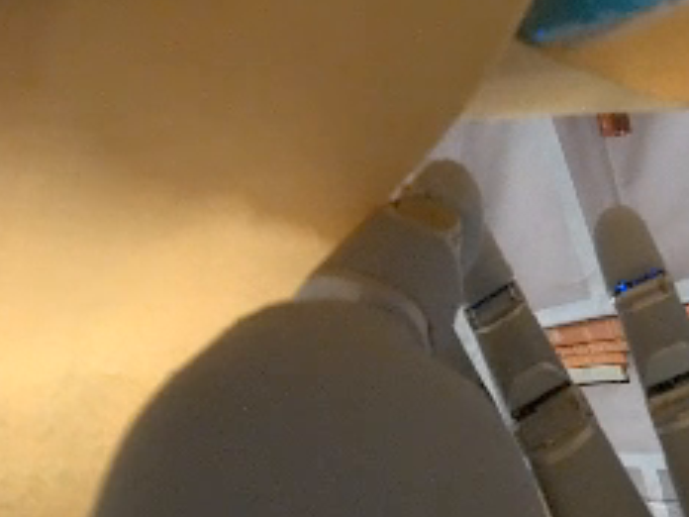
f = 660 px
The z-distance from the camera to the spot at column 544, row 233 is 59.7 centimetres.
The z-distance from the camera to the spot at column 536, row 280 is 62.2 centimetres.
The z-distance from the camera to the spot at column 687, row 289 is 50.1 centimetres.
The z-distance from the camera to the spot at column 637, row 173 is 50.7 centimetres.
The z-distance from the camera to the spot at column 631, row 378 is 57.4 centimetres.
The z-distance from the camera to the spot at column 684, row 123 is 46.8 centimetres.
